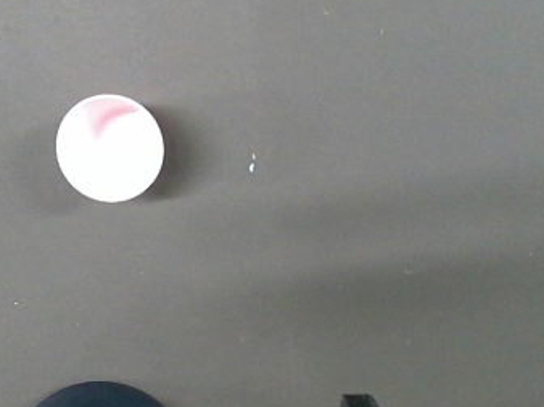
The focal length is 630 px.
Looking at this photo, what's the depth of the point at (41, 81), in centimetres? 49.0 centimetres, roughly.
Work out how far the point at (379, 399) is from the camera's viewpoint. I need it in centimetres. It's 58.1 centimetres away.
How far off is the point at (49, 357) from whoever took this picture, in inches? Close to 21.2 inches.
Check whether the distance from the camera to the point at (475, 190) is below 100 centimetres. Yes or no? yes
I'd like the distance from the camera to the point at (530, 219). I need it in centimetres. It's 55.8 centimetres away.
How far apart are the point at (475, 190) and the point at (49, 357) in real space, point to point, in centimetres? Estimated: 39.9 centimetres.
